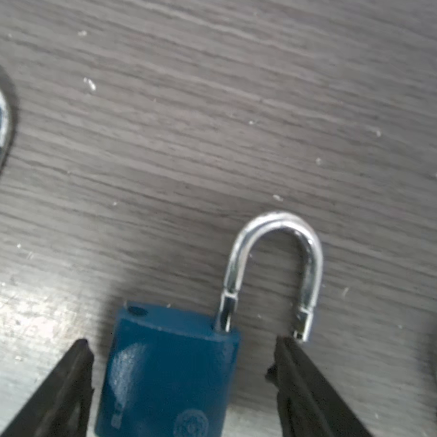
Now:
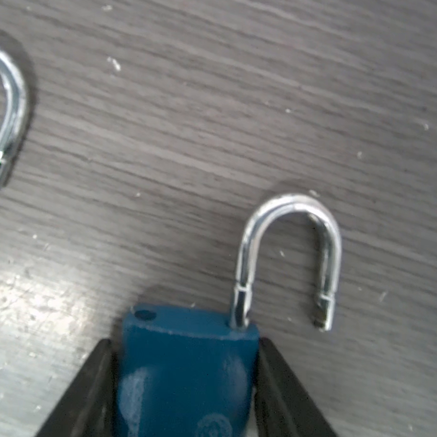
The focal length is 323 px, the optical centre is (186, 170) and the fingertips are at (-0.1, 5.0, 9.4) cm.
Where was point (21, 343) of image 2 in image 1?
[7, 347]
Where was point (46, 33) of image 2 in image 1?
[26, 58]
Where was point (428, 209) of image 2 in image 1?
[383, 210]
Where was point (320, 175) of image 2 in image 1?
[283, 181]
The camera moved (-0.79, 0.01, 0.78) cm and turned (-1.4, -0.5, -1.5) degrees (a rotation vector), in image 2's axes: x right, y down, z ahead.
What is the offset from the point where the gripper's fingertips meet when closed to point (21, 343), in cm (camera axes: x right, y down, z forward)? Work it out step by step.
Match in image 1: (7, 347)
Lens distortion: small
With the camera's turn undone = (7, 347) rotated by (1.4, 0.5, 1.5) degrees = (9, 331)
Disparity in x = 9 - 21 = -12 px
Pixels from centre = 9 - 186 = -177 px
Depth = (focal length * move right - pixels from centre * move ahead) / disparity = (323 * (-0.79) - (-177) * 0.78) / (-12) = (-255.17 - (-138.06)) / (-12) = -117.11 / (-12) = 9.8 cm
Right of the camera ~ -4.9 cm
Down from the camera ~ 4.9 cm
From the fingertips = (right, down, depth) - fingertips = (-4.9, 4.9, 9.8) - (-0.1, 5.0, 9.4) = (-4.8, -0.1, 0.4) cm
Would closing now pinch that exact spot? maybe
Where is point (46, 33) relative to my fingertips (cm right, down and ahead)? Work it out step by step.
Match in image 1: (26, 58)
Lens distortion: small
With the camera's turn undone = (26, 58) rotated by (1.4, 0.5, 1.5) degrees = (31, 45)
Disparity in x = 31 - 46 = -15 px
Pixels from centre = 31 - 186 = -155 px
Depth = (focal length * move right - pixels from centre * move ahead) / disparity = (323 * (-0.79) - (-155) * 0.78) / (-15) = (-255.17 - (-120.9)) / (-15) = -134.27 / (-15) = 9.0 cm
Right of the camera ~ -3.9 cm
Down from the camera ~ -3.6 cm
From the fingertips = (right, down, depth) - fingertips = (-3.9, -3.6, 9.0) - (-0.1, 5.0, 9.4) = (-3.8, -8.6, -0.4) cm
Would closing now pinch that exact spot? no
